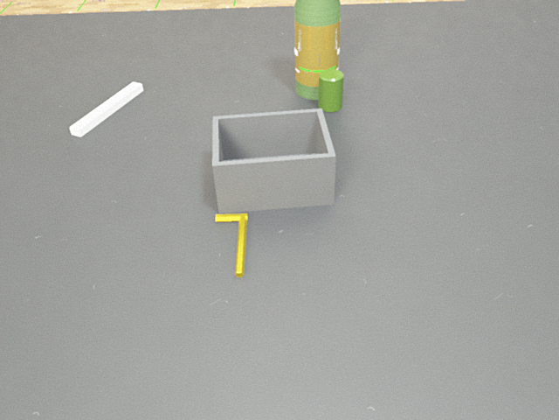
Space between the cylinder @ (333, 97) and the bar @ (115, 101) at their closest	19.5 cm
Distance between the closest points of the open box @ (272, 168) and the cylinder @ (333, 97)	7.3 cm
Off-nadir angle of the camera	50 degrees
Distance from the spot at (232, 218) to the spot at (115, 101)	23.0 cm
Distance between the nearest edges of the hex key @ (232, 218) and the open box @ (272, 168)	0.6 cm
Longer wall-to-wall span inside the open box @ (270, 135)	8.3 cm
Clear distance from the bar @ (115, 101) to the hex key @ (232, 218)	19.1 cm
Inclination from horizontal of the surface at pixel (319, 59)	90 degrees
